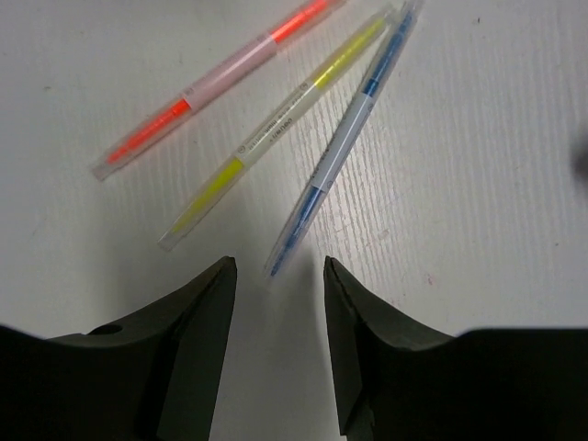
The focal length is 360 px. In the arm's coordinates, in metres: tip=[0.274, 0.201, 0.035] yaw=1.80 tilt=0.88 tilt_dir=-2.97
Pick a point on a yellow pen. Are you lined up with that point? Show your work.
Yellow pen: at (276, 124)
Going straight down, the gripper lands at: (277, 259)
Offset right in the picture ≈ -0.001 m
Offset up in the picture ≈ 0.064 m
Picture right, in the arm's axes = (cos(yaw), sin(yaw)) = (cos(1.80), sin(1.80)) = (-0.227, 0.974)
Picture up, in the arm's axes = (-sin(yaw), cos(yaw)) = (-0.974, -0.227)
Move = offset right × picture right + offset up × picture up = -0.001 × (-0.227, 0.974) + 0.064 × (-0.974, -0.227) = (-0.062, -0.016) m
Target = tip + move = (0.274, 0.201) + (-0.062, -0.016) = (0.212, 0.185) m
Distance to move = √((-0.062)² + (-0.016)²) = 0.064 m
Lined up (within 0.02 m)? 0.064 ≥ 0.02, so no
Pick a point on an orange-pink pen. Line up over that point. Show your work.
Orange-pink pen: at (220, 78)
Going straight down, the gripper lands at: (277, 259)
Offset right in the picture ≈ -0.028 m
Offset up in the picture ≈ 0.084 m
Picture right, in the arm's axes = (cos(yaw), sin(yaw)) = (cos(1.80), sin(1.80)) = (-0.227, 0.974)
Picture up, in the arm's axes = (-sin(yaw), cos(yaw)) = (-0.974, -0.227)
Move = offset right × picture right + offset up × picture up = -0.028 × (-0.227, 0.974) + 0.084 × (-0.974, -0.227) = (-0.075, -0.046) m
Target = tip + move = (0.274, 0.201) + (-0.075, -0.046) = (0.199, 0.155) m
Distance to move = √((-0.075)² + (-0.046)²) = 0.088 m
Lined up already (within 0.02 m)? 0.088 ≥ 0.02, so no
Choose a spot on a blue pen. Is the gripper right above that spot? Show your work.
Blue pen: at (340, 139)
Going straight down, the gripper lands at: (277, 259)
Offset right in the picture ≈ 0.029 m
Offset up in the picture ≈ 0.058 m
Picture right, in the arm's axes = (cos(yaw), sin(yaw)) = (cos(1.80), sin(1.80)) = (-0.227, 0.974)
Picture up, in the arm's axes = (-sin(yaw), cos(yaw)) = (-0.974, -0.227)
Move = offset right × picture right + offset up × picture up = 0.029 × (-0.227, 0.974) + 0.058 × (-0.974, -0.227) = (-0.063, 0.015) m
Target = tip + move = (0.274, 0.201) + (-0.063, 0.015) = (0.211, 0.216) m
Distance to move = √((-0.063)² + 0.015²) = 0.065 m
Lined up (within 0.02 m)? 0.065 ≥ 0.02, so no
